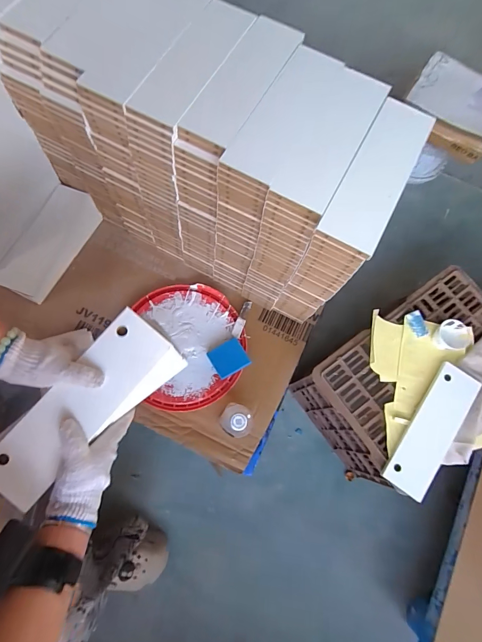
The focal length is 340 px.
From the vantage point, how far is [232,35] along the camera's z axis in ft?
1.89

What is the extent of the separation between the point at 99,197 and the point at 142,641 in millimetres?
997

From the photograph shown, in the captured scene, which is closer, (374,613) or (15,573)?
(15,573)

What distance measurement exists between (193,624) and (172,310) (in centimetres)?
70.6

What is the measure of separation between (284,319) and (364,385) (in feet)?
0.80

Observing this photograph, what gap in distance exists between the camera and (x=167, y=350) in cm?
46.4

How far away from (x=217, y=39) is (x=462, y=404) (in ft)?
2.69

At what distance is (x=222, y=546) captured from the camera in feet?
2.66

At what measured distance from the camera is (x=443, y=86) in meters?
0.98

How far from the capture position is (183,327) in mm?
806

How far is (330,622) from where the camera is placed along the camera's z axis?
0.75 m

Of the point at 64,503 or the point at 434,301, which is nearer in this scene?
the point at 64,503

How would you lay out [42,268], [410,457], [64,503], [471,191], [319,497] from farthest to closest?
[471,191] > [319,497] > [42,268] > [410,457] > [64,503]

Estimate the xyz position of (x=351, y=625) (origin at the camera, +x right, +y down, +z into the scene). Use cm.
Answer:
(24.4, 67.3, 75.4)

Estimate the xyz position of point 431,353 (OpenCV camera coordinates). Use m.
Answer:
(0.405, 0.070, 0.725)

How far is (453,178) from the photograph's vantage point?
115.2 cm

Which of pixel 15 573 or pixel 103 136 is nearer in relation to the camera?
pixel 15 573

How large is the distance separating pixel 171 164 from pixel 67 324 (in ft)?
1.55

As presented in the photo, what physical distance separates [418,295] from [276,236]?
0.42m

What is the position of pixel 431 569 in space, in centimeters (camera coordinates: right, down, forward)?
(45.3, 59.1, 81.1)

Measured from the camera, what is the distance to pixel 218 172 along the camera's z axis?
1.636ft

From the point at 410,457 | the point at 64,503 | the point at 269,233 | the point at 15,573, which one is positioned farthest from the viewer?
the point at 410,457

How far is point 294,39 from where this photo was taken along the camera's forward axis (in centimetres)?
55.1
